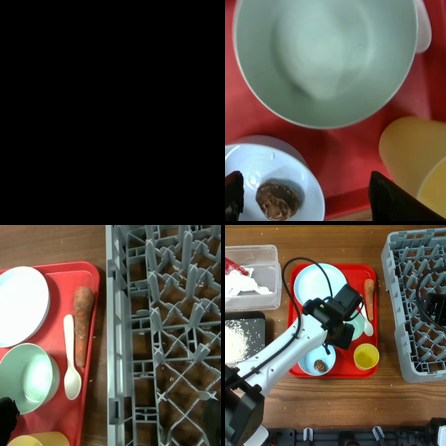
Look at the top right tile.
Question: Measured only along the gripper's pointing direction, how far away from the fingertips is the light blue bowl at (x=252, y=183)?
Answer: 7.2 cm

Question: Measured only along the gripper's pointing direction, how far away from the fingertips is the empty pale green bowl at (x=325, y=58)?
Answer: 10.7 cm

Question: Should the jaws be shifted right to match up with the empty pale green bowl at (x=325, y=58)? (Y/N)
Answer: Y

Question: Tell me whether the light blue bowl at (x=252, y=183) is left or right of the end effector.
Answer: left

